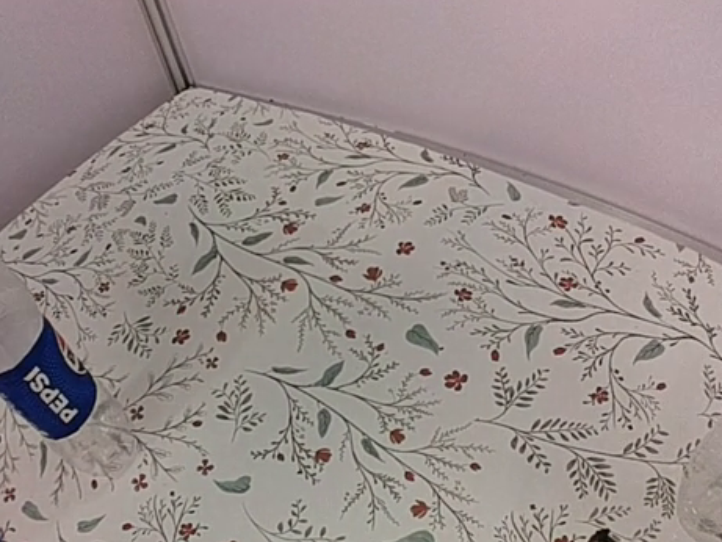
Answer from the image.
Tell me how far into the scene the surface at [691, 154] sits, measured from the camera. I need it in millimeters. Around 406 millimeters.
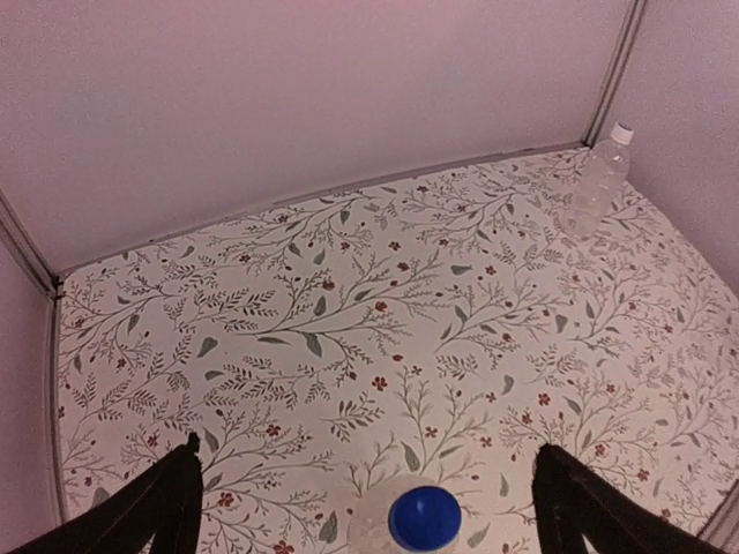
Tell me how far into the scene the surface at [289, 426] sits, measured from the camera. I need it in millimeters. Around 391 millimeters.
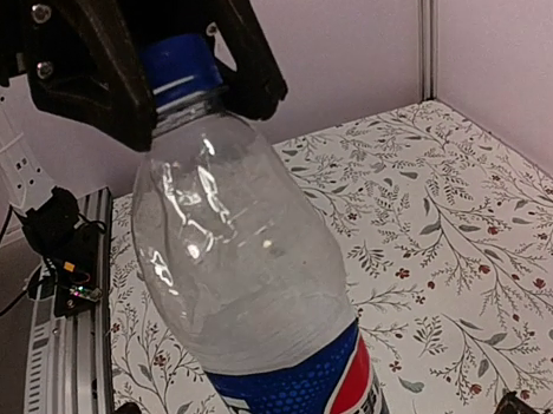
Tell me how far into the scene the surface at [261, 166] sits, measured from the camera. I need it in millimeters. Around 106 millimeters.
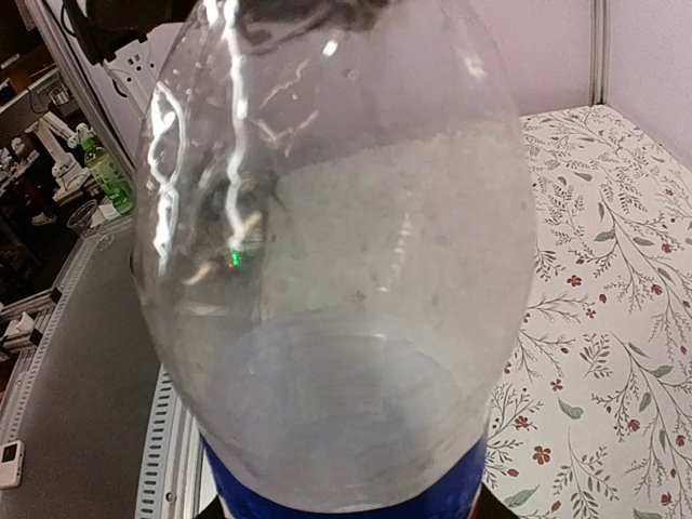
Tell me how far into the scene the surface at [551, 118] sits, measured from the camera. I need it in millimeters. Around 597 millimeters.
